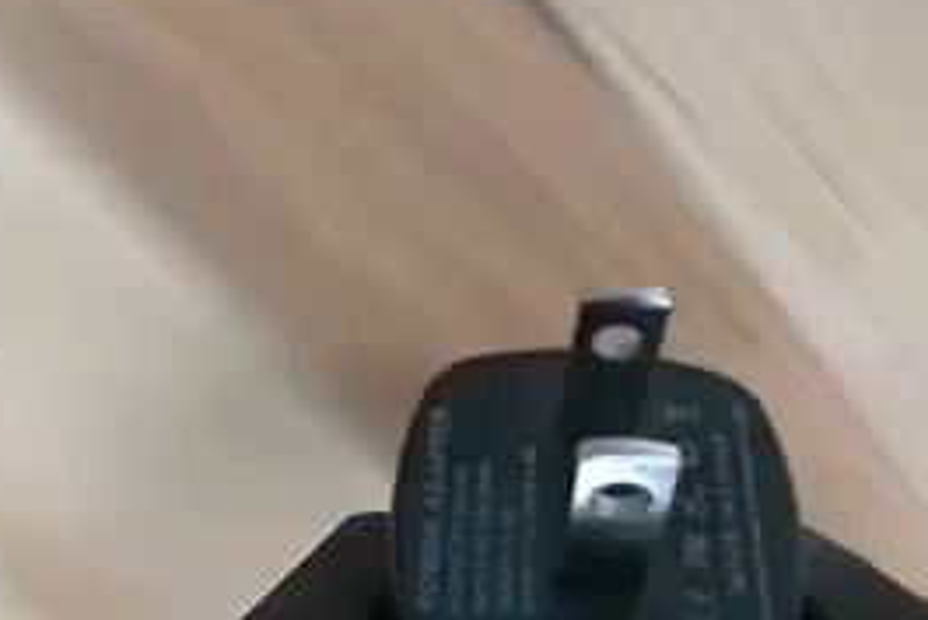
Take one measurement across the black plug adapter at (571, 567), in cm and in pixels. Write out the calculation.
Physical span ≈ 2.9 cm
Opposite edges: (393, 567), (796, 567)
Span in pixels = 796 - 393 = 403 px
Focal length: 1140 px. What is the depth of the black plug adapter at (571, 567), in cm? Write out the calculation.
Distance from the camera = focal length · physical span / span in pixels = 1140 · 2.9 / 403 = 8.2 cm
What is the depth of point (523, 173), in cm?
10.5
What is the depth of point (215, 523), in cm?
13.3
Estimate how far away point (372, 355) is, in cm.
11.7
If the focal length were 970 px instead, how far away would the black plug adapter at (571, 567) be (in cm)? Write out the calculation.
Distance from the camera = focal length · physical span / span in pixels = 970 · 2.9 / 403 = 7.0 cm
